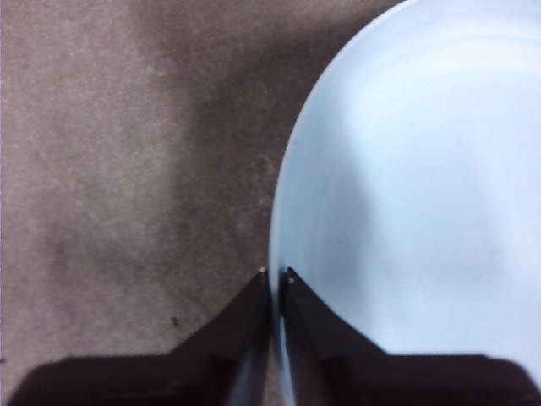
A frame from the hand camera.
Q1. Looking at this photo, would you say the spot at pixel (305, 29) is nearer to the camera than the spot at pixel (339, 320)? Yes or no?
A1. No.

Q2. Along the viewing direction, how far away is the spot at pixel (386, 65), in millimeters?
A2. 152 mm.

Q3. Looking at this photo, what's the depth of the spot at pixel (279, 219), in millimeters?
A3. 136 mm.

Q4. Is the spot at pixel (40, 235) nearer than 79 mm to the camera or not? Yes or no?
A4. No.

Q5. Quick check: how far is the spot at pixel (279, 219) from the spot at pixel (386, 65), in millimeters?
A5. 76 mm.

